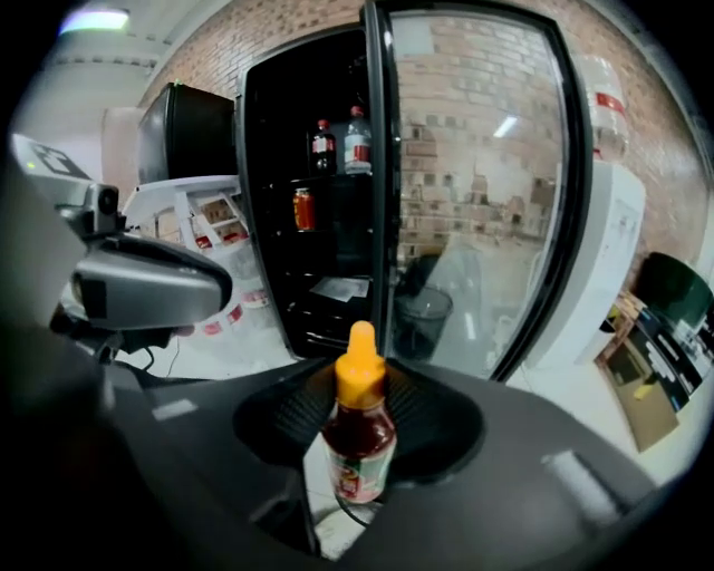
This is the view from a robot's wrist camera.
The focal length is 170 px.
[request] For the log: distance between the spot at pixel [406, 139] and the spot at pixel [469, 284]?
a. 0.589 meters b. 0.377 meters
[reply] a
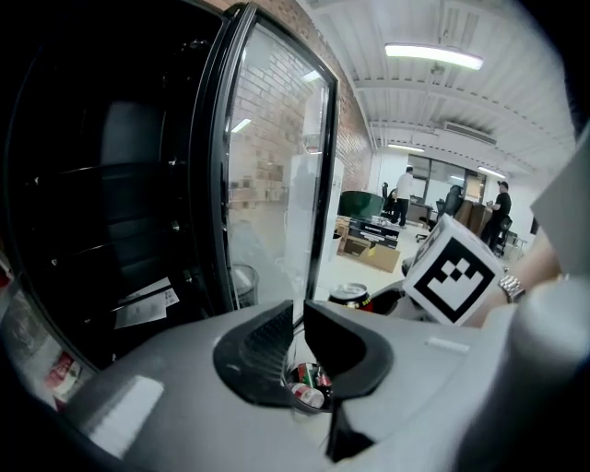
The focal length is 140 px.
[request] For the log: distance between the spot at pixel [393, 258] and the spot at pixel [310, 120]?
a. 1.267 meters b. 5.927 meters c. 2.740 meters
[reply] a
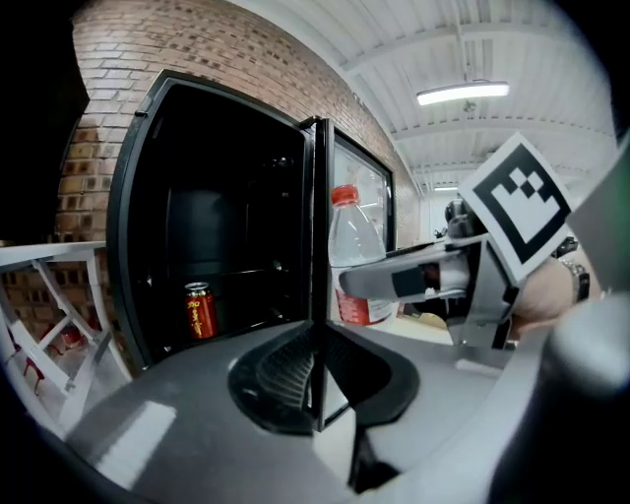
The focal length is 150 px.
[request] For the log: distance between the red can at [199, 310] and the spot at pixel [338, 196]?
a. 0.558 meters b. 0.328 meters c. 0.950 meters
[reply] b
